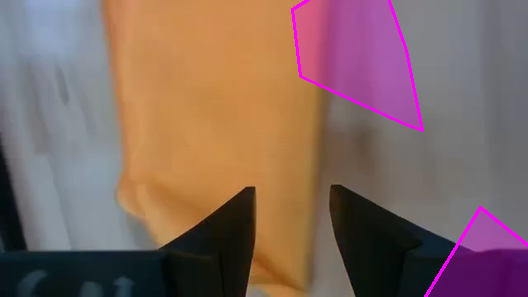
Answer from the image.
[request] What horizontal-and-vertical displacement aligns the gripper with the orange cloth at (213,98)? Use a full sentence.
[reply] The in-plane displacement between the gripper axis and the orange cloth at (213,98) amounts to 4.3 centimetres left and 2.9 centimetres up.
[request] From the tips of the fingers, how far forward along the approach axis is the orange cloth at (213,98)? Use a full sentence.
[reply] The forward distance from the fingertips along the approach axis to the orange cloth at (213,98) is 7.1 centimetres.
